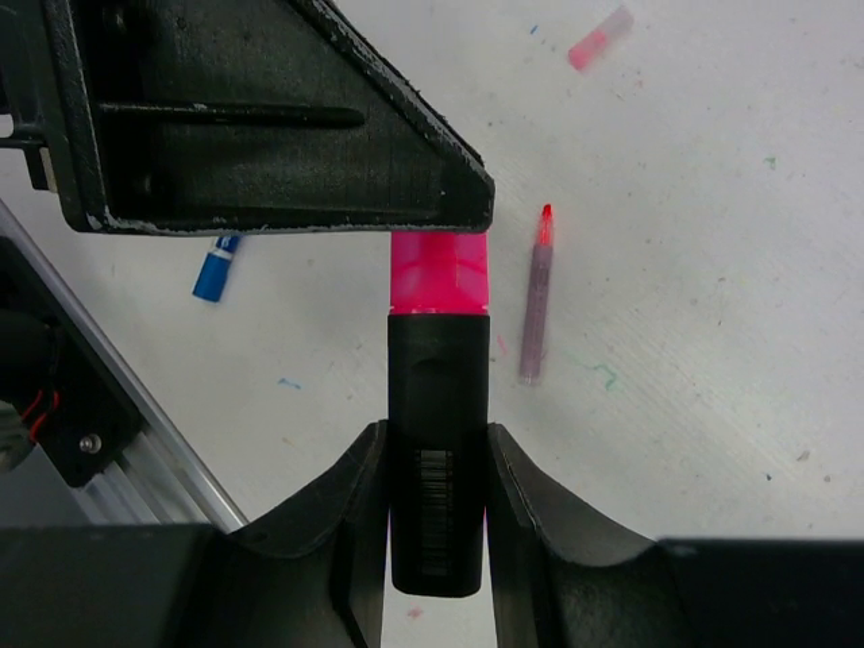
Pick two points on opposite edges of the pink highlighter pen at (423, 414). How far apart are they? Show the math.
True size ~ 2.4 cm
Edges: (389, 414), (486, 414)
Size in the image = 486 - 389 = 97 px
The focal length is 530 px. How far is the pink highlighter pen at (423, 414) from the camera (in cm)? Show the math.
Depth = focal length * true size / size in the image = 530 * 2.4 / 97 = 13.1 cm
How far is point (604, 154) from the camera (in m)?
0.308
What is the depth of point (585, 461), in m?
0.299
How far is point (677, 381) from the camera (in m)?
0.291
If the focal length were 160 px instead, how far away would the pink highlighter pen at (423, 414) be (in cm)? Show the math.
Depth = focal length * true size / size in the image = 160 * 2.4 / 97 = 4.0 cm
